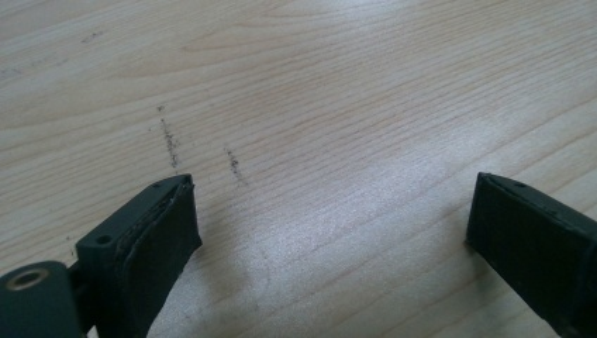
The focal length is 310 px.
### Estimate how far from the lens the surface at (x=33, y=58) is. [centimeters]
14.2

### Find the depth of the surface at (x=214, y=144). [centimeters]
11.8

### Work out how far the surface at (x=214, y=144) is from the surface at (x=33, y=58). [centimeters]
10.4

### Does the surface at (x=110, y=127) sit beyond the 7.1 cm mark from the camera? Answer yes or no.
yes

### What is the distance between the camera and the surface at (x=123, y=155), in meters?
0.119

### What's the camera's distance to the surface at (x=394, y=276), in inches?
3.8

